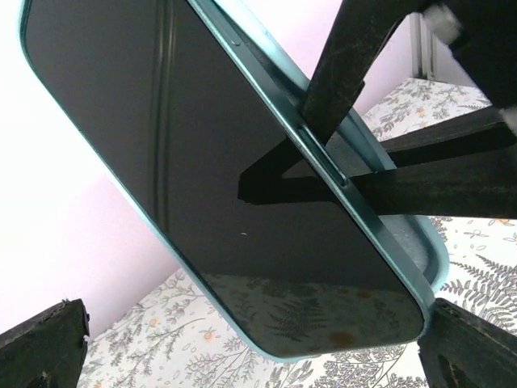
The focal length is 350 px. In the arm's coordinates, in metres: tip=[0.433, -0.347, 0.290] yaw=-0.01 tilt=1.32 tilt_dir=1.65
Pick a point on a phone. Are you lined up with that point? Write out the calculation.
Phone: at (208, 186)
Where the gripper would land, going straight down: below the image
Gap right in the image ≈ -0.004 m
Gap up in the image ≈ 0.032 m
Image right, in the arm's axes = (cos(yaw), sin(yaw)) = (cos(-0.01), sin(-0.01)) = (1.000, -0.010)
Image up, in the arm's axes = (-sin(yaw), cos(yaw)) = (0.010, 1.000)
Move = gap right × image right + gap up × image up = -0.004 × (1.000, -0.010) + 0.032 × (0.010, 1.000) = (-0.004, 0.032) m
New position = tip + move = (0.433, -0.347) + (-0.004, 0.032) = (0.429, -0.315) m
Distance to move = √((-0.004)² + 0.032²) = 0.032 m
Lined up (within 0.02 m)? 0.032 ≥ 0.02, so no
